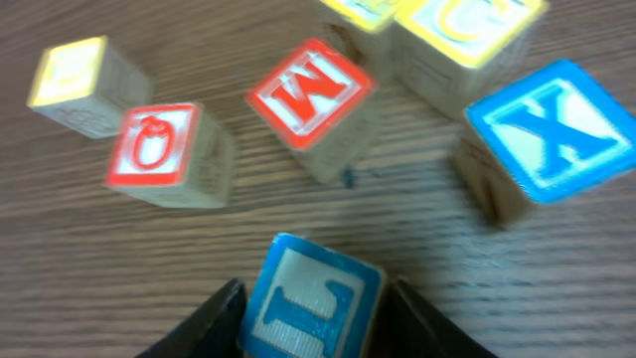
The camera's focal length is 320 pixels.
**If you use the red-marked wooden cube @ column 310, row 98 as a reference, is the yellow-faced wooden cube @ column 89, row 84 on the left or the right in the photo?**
Left

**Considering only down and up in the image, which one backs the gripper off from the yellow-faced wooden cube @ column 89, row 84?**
Down

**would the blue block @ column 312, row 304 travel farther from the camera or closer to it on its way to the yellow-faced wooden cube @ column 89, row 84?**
Farther

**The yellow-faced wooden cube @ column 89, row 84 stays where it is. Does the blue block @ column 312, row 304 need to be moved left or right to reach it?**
Left

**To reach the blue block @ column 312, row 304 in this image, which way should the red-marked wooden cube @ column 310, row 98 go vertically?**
Down

